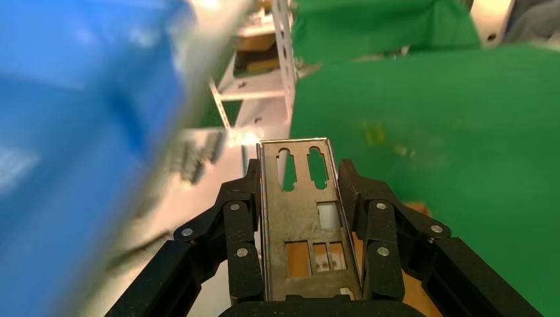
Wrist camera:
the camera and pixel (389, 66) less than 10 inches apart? no
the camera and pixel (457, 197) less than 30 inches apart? yes
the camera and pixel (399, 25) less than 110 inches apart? yes
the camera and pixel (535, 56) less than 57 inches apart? yes
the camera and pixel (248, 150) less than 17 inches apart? no
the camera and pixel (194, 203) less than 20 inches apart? no
